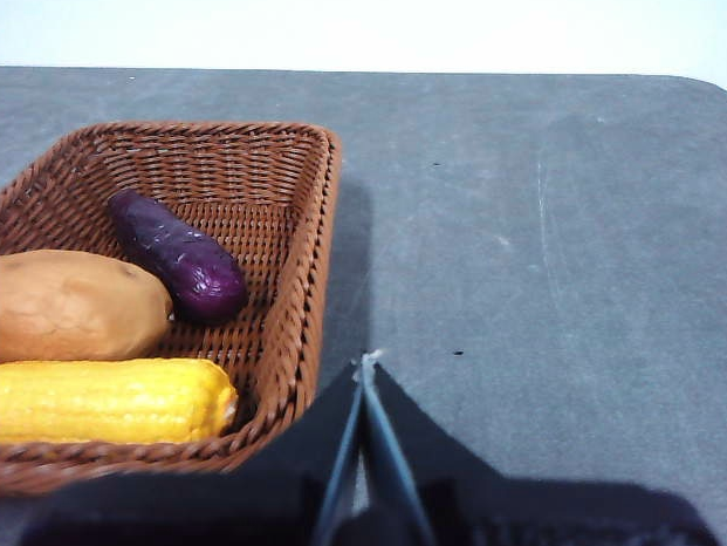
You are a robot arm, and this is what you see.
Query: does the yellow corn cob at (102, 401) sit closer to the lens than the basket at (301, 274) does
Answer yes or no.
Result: yes
